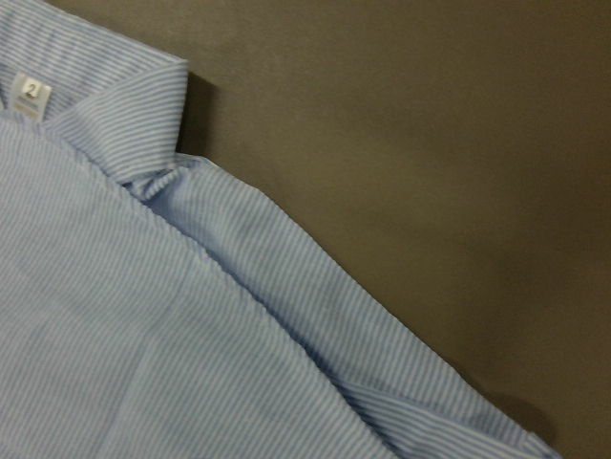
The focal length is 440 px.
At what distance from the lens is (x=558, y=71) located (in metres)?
0.16

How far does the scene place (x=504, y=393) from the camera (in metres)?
0.16

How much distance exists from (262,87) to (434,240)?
98 mm

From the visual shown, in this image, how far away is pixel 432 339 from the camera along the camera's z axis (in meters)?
0.17

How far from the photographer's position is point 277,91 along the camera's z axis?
19.0 centimetres

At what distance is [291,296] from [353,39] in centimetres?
10.8

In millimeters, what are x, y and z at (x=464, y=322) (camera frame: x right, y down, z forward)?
(60, 36, 167)

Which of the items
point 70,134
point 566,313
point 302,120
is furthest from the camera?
point 70,134

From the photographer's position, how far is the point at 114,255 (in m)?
0.20

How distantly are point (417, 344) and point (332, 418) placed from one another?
1.71 inches

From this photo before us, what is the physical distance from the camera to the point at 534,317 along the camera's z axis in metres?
0.16

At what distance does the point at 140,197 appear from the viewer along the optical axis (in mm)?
190

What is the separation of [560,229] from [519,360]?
1.97 inches

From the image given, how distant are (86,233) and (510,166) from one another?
7.23 inches

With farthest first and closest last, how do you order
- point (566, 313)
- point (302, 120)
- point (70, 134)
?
1. point (70, 134)
2. point (302, 120)
3. point (566, 313)

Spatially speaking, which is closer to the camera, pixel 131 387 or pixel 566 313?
pixel 566 313

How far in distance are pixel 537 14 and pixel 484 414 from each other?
149 millimetres

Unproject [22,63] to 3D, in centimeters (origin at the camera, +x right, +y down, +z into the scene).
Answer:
(-14.3, -8.3, 22.2)

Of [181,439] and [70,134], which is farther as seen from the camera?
[70,134]

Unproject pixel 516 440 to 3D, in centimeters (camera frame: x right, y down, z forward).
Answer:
(7.5, 7.6, 15.9)

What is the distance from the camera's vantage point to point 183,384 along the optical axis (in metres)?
0.19

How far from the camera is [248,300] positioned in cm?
18.0

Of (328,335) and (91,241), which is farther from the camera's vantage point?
(91,241)
